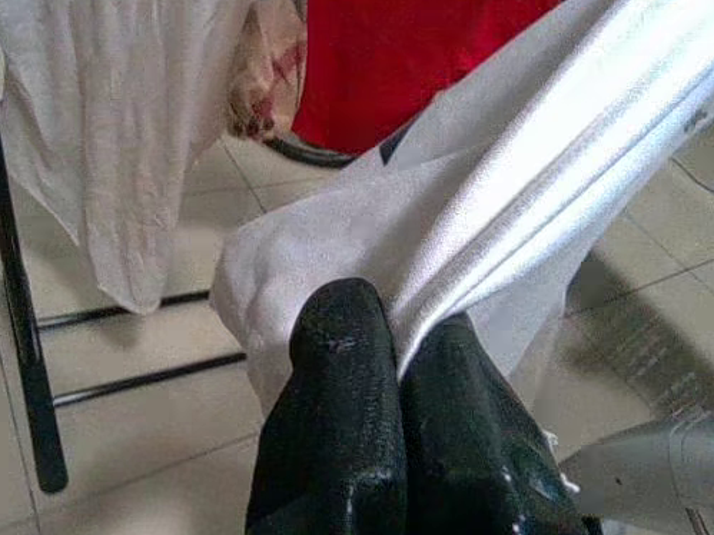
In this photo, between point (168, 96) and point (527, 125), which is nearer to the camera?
point (527, 125)

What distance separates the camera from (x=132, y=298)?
0.746 meters

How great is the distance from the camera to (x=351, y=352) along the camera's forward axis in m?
0.071

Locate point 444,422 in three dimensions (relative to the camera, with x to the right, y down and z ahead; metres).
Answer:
(0.010, 0.018, 0.066)

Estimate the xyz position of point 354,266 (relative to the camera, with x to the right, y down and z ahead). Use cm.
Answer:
(-0.1, 0.0, 12.8)

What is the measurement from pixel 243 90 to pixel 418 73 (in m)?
0.245

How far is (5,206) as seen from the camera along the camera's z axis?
62.5 centimetres

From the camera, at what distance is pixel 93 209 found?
0.660 meters

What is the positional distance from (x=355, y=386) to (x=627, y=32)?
0.232ft

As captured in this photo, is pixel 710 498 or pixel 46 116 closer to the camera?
pixel 710 498

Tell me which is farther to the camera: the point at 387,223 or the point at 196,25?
the point at 196,25

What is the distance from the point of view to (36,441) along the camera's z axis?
742 millimetres

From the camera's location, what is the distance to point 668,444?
1.503 feet

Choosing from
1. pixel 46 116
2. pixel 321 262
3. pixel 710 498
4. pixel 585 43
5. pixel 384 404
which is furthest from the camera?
pixel 46 116

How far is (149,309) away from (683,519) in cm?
61.6

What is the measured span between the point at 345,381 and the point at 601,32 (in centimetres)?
6.8

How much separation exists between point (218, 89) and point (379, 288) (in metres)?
0.457

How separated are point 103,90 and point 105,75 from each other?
1.7 cm

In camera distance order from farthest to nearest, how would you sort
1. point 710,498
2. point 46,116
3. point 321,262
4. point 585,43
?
point 46,116 → point 710,498 → point 321,262 → point 585,43

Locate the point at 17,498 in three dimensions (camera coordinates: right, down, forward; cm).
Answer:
(-41.9, 28.5, 69.6)

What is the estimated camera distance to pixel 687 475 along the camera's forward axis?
1.441 feet

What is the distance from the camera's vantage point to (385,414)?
2.51 inches

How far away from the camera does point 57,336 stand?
837mm
